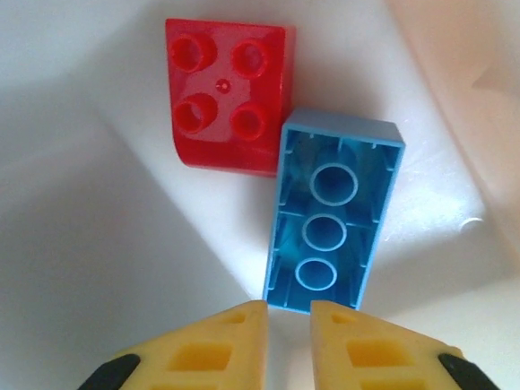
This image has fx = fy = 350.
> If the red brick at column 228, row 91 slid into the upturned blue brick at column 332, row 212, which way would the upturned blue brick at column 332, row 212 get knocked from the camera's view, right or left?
right
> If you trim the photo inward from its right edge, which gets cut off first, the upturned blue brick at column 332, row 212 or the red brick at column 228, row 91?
the upturned blue brick
